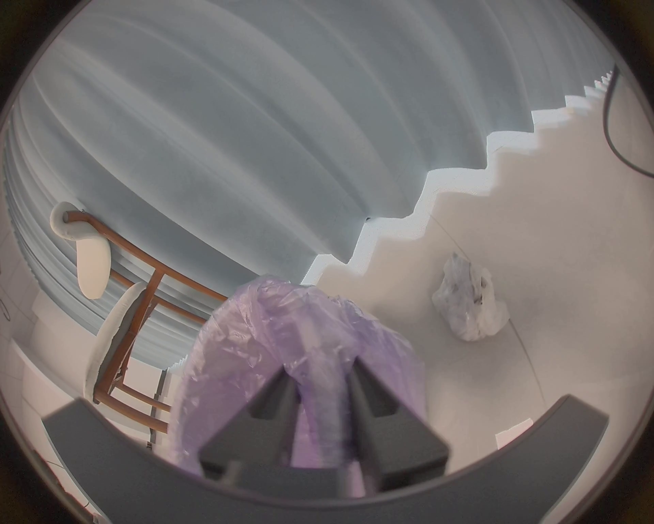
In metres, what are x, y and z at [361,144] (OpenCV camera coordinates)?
(0.057, -0.193, 0.255)

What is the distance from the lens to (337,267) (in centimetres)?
48.3

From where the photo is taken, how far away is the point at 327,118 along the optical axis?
23.0cm

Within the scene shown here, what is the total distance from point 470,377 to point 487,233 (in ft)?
0.78

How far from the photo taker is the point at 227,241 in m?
0.39

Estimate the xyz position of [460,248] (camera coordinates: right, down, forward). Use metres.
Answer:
(0.244, -0.024, 0.275)

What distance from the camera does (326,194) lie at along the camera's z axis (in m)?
0.37

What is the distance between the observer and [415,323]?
0.872ft

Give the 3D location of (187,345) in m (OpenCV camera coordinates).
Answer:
(-0.909, 0.540, 0.896)

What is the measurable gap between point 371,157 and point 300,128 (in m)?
0.14

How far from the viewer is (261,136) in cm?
26.6

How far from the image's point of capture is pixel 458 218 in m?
0.30

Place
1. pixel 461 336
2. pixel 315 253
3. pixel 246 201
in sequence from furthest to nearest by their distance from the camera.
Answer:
pixel 315 253 → pixel 246 201 → pixel 461 336

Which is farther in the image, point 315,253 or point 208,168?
point 315,253

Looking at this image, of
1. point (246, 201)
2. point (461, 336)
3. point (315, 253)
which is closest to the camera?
point (461, 336)

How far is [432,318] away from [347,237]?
25.2 cm

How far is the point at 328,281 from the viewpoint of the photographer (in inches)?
18.71

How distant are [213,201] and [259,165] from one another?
6.26 inches

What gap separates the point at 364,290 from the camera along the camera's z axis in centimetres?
37.8

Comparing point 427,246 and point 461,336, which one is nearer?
point 461,336

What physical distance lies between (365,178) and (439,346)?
0.32 m

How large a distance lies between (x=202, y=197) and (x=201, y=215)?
4.2cm

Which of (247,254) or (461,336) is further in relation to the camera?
(247,254)
